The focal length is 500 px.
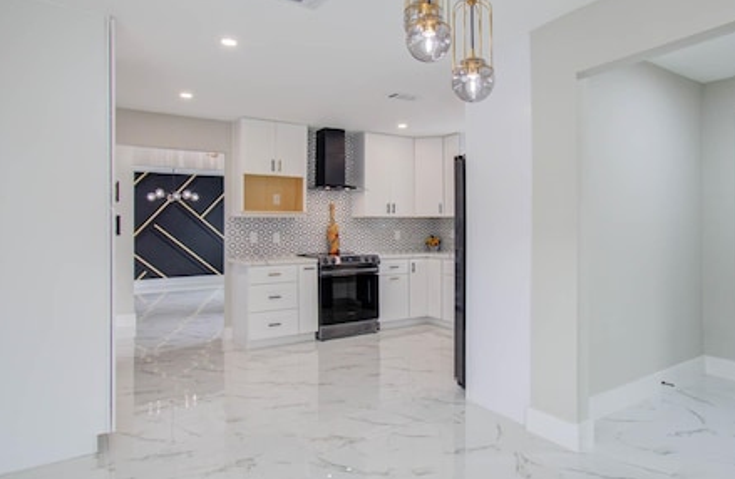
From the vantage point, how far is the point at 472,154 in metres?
3.47

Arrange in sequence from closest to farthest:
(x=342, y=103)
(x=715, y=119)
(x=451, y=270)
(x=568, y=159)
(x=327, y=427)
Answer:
(x=568, y=159)
(x=327, y=427)
(x=715, y=119)
(x=342, y=103)
(x=451, y=270)

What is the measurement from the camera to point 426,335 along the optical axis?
18.8 ft

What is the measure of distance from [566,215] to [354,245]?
4.01 m

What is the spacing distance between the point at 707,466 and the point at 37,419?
11.4 feet

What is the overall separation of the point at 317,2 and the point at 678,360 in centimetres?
365

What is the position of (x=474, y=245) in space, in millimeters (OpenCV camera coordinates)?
(770, 40, 3482)

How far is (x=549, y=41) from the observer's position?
281cm

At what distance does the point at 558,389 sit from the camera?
2.82 meters

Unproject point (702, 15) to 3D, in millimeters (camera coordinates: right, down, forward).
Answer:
(1484, -989, 2046)

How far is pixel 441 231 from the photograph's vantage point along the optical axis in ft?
23.1

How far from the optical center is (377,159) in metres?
6.26

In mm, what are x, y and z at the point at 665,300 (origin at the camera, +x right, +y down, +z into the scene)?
(2267, 465, 3604)

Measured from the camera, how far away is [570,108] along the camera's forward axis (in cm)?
269

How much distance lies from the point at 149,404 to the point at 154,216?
7155 mm

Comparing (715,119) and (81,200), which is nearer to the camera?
(81,200)

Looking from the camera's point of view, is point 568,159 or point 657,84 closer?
point 568,159

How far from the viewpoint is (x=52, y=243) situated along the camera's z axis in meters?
2.81

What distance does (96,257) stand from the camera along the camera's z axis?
2.91m

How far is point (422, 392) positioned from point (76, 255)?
243 cm

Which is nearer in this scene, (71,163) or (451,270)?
(71,163)

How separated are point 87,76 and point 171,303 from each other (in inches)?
248

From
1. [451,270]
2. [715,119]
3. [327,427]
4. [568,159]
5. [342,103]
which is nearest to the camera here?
[568,159]
